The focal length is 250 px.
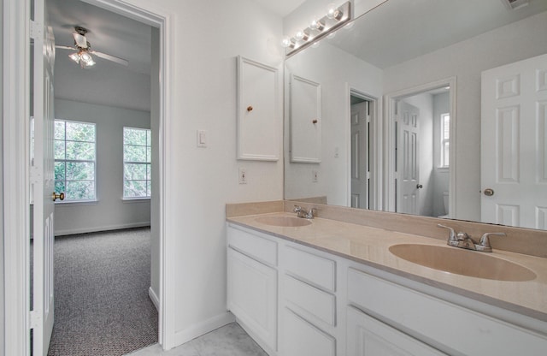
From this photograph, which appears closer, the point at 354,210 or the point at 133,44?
the point at 354,210

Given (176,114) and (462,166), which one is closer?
(462,166)

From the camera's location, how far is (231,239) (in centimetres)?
181

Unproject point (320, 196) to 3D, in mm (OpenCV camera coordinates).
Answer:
(373, 144, 1963)

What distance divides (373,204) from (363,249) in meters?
0.59

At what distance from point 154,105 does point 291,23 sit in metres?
1.37

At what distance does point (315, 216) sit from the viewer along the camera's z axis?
1930mm

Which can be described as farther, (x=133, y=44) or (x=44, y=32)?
(x=133, y=44)

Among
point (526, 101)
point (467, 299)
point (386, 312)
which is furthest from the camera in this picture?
point (526, 101)

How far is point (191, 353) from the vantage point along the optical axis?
1566 millimetres

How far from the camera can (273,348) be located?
1423mm

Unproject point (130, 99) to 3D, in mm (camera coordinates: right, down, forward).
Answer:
(-2807, -1533, 4895)

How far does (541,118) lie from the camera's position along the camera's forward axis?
992 mm

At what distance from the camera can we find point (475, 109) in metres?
1.19

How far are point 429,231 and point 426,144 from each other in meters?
0.46

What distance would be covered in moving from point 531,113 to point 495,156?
0.20m

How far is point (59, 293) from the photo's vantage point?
228 centimetres

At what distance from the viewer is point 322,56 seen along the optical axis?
196cm

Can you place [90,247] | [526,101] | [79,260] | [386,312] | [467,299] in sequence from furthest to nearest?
[90,247] → [79,260] → [526,101] → [386,312] → [467,299]

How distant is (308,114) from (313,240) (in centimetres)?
122

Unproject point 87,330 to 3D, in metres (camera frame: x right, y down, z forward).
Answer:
(-1.31, 1.07, 1.75)

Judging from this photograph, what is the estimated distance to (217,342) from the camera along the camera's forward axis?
166 cm

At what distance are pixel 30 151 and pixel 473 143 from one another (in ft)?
6.95
